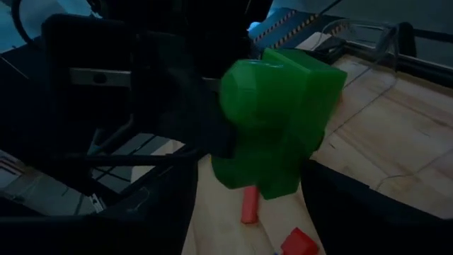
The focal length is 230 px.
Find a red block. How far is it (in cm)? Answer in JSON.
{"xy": [306, 244], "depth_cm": 31.0}
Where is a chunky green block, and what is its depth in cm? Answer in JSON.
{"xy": [280, 89], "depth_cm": 8.3}
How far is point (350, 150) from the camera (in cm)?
39.9
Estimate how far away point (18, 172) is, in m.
4.010
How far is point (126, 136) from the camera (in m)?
0.914
